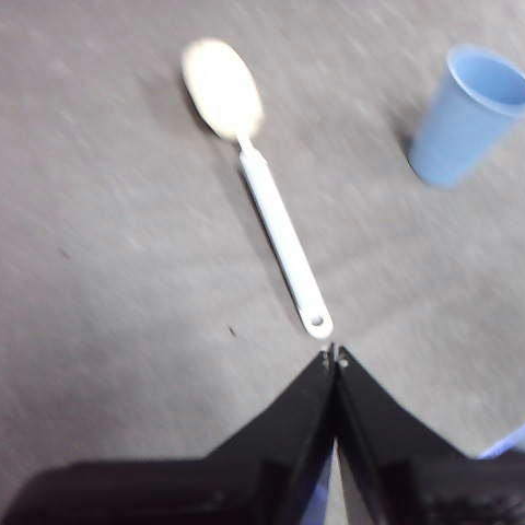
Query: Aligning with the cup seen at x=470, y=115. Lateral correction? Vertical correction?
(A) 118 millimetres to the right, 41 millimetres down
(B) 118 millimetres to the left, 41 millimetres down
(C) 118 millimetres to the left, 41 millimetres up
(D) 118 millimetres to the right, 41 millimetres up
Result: D
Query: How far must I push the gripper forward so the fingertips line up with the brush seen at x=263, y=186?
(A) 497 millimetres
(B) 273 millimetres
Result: B
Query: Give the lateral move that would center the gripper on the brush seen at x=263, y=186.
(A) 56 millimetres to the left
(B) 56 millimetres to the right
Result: A
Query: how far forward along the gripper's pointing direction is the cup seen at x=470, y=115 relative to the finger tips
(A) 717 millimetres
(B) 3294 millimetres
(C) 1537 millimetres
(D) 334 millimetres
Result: D
